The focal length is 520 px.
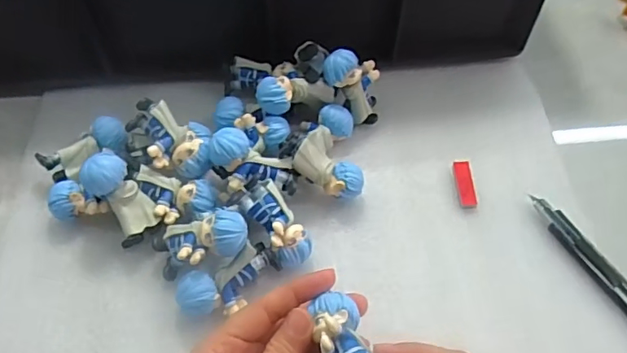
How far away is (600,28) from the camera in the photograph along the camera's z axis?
506 millimetres

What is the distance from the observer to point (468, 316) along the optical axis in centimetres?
32.5

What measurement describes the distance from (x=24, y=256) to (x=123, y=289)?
73 millimetres

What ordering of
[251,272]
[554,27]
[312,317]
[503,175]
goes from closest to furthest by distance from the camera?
[312,317], [251,272], [503,175], [554,27]

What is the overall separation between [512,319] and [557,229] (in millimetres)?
74

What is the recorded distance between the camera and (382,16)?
0.41 m

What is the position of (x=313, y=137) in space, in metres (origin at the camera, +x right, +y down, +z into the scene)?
(0.000, -0.026, 0.356)

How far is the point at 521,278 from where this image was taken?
340 millimetres

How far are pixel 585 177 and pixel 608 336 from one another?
0.13 metres

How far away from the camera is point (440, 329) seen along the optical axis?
0.32m

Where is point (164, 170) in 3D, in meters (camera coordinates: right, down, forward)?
(-0.101, -0.004, 0.354)

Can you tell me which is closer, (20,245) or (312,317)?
(312,317)

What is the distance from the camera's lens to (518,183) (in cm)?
38.6

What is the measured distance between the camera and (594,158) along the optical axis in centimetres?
40.0

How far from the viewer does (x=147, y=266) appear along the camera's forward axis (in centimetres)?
34.4

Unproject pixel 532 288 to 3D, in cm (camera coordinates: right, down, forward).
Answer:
(14.1, 7.2, 33.5)

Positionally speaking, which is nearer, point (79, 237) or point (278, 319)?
point (278, 319)

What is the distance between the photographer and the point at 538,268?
1.126 ft

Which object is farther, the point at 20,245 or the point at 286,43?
the point at 286,43

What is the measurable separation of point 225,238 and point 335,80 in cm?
14.9

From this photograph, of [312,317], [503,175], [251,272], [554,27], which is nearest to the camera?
[312,317]

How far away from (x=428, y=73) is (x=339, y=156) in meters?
0.12

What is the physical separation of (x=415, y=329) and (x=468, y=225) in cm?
8.6
